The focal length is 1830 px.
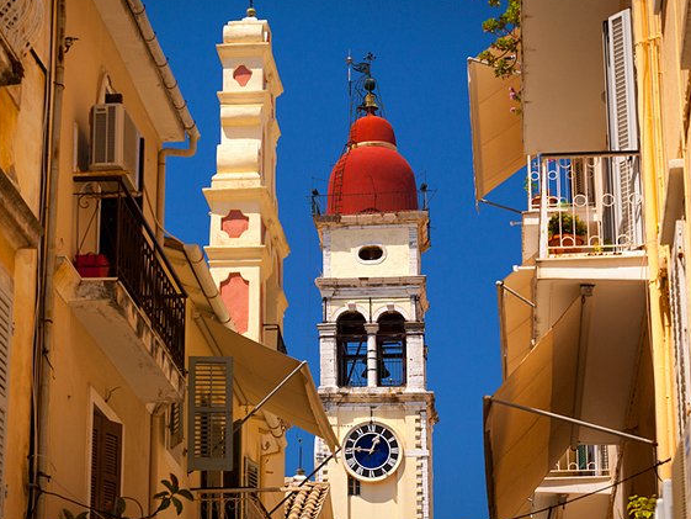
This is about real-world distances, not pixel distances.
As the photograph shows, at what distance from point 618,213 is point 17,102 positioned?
21.7 ft

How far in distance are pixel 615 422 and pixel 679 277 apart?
284 inches

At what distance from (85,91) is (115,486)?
3440 millimetres

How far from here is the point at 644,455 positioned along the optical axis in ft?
56.3

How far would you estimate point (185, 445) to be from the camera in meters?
19.7

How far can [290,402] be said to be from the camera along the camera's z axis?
19.0 meters

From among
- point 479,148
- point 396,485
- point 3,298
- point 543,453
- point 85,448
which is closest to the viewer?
point 3,298

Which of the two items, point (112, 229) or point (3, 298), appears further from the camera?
point (112, 229)

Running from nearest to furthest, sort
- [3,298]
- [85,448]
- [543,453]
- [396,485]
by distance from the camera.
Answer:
[3,298] < [85,448] < [543,453] < [396,485]

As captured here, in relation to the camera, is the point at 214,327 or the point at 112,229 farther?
the point at 214,327

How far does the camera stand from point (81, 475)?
48.2 ft

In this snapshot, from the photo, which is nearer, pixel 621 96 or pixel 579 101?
pixel 621 96

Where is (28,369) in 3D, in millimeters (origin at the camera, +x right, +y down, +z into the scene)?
(-2268, 786, 13055)

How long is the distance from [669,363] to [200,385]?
580 cm

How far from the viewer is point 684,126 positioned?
11.0 m

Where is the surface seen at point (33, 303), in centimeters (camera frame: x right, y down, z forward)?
(-227, 32, 1326)

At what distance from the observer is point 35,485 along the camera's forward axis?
42.2ft

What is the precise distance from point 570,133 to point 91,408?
8.58 meters

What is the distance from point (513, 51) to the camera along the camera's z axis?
21.4 metres

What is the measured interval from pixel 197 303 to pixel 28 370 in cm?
658

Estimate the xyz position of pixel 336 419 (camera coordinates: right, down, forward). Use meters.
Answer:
(-0.31, 5.73, 65.38)

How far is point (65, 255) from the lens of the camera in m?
14.3

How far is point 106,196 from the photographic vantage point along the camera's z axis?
50.1 ft
